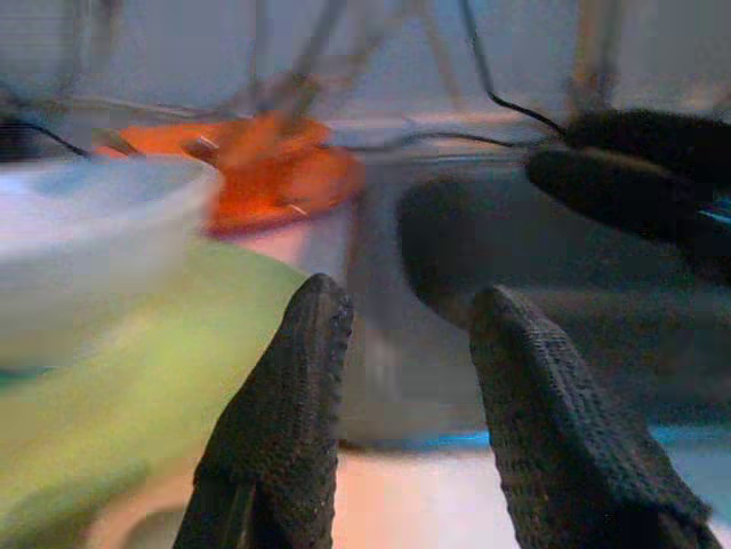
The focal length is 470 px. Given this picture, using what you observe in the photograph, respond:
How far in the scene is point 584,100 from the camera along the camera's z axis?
1.541ft

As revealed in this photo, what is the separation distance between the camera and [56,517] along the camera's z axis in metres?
0.129

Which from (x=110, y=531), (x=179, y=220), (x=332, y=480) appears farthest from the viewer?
(x=179, y=220)

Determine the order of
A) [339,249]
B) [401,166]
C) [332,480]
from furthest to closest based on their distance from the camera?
[401,166], [339,249], [332,480]

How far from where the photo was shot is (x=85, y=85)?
0.537m

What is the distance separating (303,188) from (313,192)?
0.044ft

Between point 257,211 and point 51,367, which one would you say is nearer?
point 51,367

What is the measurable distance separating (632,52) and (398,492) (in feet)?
1.909

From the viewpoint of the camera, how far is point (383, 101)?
0.553m

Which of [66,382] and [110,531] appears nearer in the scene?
[110,531]

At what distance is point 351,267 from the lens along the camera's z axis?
287mm

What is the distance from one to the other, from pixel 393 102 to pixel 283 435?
546 millimetres

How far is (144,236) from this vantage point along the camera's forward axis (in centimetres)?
15.3

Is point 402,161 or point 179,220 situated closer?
point 179,220

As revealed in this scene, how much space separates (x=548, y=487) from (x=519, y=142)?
1.794 ft

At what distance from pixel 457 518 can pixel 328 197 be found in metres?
0.297

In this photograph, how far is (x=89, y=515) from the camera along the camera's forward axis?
0.432 feet

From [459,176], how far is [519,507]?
1.442 ft

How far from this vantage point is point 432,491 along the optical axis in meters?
0.144

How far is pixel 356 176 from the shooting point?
42.8cm

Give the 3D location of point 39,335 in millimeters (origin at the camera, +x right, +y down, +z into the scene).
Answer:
(-115, 21, 159)

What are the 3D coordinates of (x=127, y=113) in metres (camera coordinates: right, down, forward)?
(-0.290, -0.195, 0.549)

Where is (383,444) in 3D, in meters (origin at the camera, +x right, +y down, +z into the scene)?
(0.005, 0.057, 0.155)
